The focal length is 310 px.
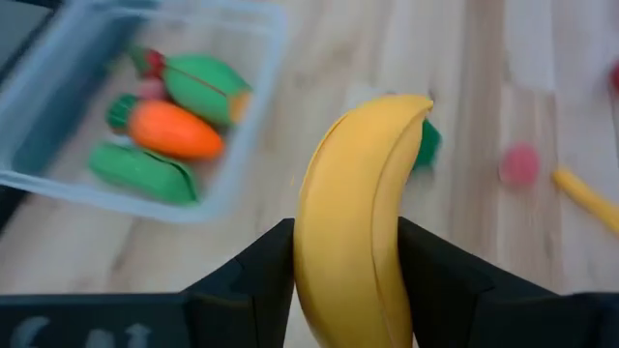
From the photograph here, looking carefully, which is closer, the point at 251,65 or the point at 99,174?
the point at 99,174

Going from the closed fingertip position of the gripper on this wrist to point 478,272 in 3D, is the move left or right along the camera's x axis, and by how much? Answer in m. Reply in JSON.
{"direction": "right", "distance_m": 0.025}

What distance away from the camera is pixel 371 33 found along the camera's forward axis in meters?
0.31

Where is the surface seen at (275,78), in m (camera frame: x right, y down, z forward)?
(-0.034, -0.091, 0.290)

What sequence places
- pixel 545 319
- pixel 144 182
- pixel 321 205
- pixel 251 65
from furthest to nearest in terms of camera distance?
pixel 251 65, pixel 144 182, pixel 321 205, pixel 545 319

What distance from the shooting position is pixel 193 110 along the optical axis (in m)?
0.24

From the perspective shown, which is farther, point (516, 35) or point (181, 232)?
point (516, 35)

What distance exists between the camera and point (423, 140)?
8.37 inches

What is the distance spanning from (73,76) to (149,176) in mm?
107

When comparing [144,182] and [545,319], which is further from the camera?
[144,182]

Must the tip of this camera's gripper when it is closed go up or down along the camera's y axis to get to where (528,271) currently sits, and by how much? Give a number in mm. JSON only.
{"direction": "down", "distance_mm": 45}

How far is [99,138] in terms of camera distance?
268mm

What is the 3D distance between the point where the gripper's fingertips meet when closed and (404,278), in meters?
0.03

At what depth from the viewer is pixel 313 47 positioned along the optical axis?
304mm

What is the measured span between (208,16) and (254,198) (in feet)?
0.48

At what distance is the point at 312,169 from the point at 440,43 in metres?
0.27

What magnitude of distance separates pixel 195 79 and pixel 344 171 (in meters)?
0.19

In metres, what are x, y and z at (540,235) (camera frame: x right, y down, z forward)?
(0.163, 0.042, 0.222)

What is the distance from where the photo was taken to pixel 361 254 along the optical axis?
3.18 inches

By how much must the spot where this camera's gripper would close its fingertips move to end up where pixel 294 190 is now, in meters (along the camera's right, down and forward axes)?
(-0.024, -0.009, 0.135)

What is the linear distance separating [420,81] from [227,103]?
171mm

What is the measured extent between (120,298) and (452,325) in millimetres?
63

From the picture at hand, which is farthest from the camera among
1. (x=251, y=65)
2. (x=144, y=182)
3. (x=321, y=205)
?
(x=251, y=65)

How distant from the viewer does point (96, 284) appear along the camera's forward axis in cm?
22.1

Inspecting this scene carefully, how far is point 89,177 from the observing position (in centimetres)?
25.4

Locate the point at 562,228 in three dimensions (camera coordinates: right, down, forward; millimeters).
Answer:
(180, 37, 223)

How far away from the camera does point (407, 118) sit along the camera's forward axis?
9.7 cm
